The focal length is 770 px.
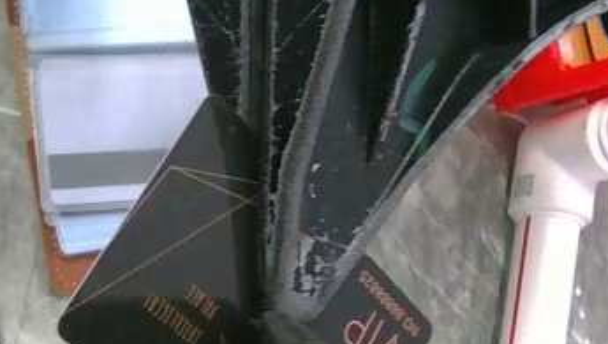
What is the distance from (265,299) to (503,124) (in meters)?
0.257

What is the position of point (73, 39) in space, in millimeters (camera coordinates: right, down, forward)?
(-85, -49, 277)

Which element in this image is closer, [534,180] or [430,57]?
[430,57]

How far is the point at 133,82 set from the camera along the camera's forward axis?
0.286m

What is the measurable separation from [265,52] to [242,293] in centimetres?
4.8

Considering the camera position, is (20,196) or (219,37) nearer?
(219,37)

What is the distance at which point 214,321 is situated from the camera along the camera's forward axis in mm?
146

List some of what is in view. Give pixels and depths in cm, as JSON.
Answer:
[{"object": "black credit card", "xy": [182, 290], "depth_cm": 14.2}, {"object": "grey card", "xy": [104, 172], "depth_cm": 27.4}]

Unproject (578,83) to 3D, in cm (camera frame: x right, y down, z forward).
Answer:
(10.7, -3.4, 33.5)

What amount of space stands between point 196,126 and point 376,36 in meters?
0.041

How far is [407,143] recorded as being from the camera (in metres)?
0.169

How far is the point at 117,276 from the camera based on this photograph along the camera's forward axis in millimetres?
135

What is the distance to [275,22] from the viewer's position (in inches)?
5.82

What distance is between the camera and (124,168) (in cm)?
27.7

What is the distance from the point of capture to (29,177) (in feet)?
0.886

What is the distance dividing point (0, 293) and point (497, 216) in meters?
0.226

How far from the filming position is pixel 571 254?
1.154 ft

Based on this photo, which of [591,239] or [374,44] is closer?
[374,44]
